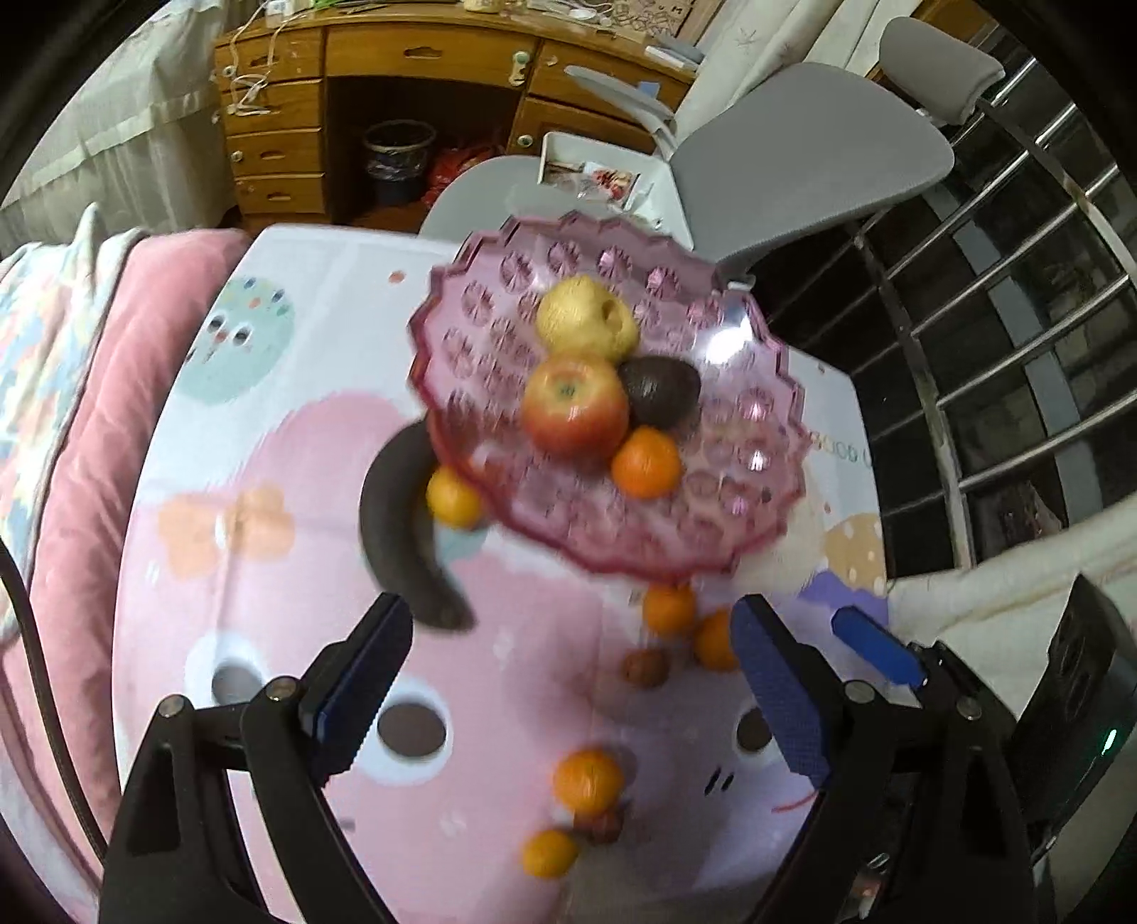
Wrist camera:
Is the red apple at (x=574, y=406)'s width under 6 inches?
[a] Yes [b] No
a

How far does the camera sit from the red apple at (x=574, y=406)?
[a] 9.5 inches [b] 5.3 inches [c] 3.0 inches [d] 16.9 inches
a

